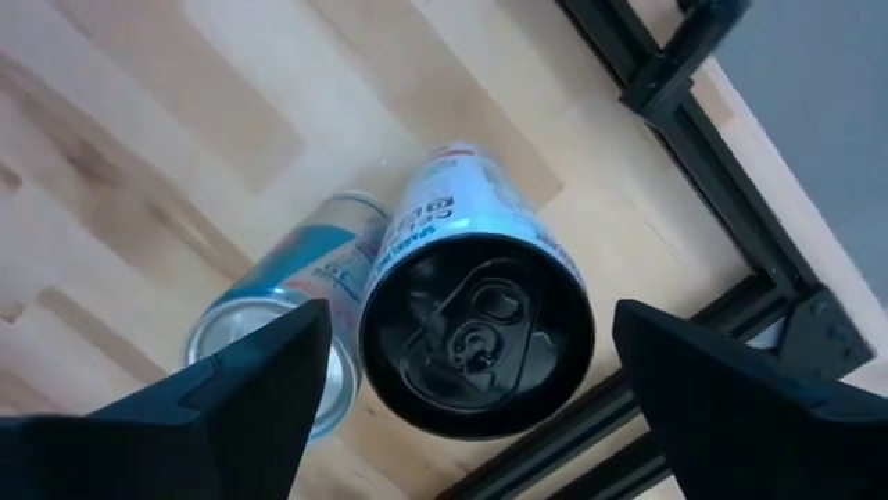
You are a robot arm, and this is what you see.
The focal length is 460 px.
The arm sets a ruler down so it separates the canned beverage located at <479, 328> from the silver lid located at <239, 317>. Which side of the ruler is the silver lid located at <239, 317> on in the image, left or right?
left
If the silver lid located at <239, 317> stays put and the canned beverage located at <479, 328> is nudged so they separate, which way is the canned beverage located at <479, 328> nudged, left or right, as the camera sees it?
right
